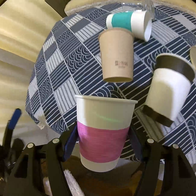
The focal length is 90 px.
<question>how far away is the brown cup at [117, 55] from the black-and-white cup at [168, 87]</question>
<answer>8.5 cm.</answer>
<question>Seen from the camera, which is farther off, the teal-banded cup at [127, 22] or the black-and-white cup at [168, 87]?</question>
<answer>The teal-banded cup.</answer>
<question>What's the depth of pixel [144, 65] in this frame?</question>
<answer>15.9 cm.</answer>
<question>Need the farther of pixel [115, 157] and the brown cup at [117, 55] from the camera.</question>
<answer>The brown cup at [117, 55].</answer>
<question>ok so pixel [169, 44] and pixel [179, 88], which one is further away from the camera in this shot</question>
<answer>Pixel [169, 44].</answer>
